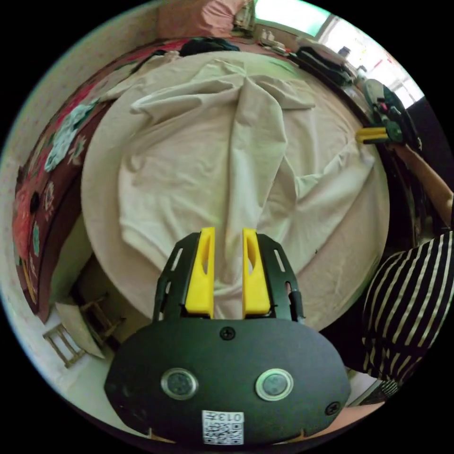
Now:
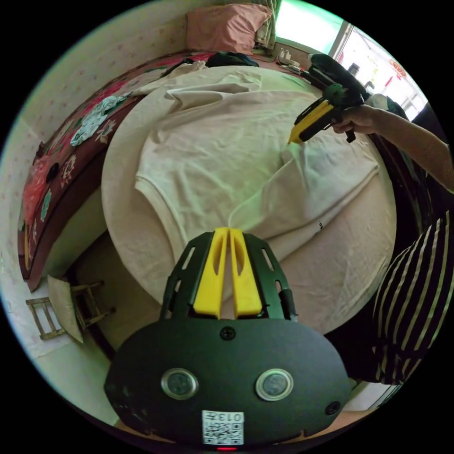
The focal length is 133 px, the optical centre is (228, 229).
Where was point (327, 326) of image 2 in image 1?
[320, 325]
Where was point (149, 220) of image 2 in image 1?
[148, 265]
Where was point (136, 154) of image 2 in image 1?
[113, 187]
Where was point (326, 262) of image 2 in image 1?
[319, 276]
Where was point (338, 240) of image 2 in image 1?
[331, 254]
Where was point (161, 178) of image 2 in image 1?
[148, 222]
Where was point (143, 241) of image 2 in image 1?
[148, 286]
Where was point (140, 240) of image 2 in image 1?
[144, 285]
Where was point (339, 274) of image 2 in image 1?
[331, 283]
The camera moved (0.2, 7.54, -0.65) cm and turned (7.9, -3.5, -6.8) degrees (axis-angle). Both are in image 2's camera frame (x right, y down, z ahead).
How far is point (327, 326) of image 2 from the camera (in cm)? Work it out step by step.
In image 1: (320, 325)
Lens distortion: too large to triangulate
Depth by eye ≈ 16.0 cm
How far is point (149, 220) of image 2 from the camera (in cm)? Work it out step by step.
In image 1: (148, 265)
Lens distortion: too large to triangulate
Depth by eye ≈ 17.3 cm
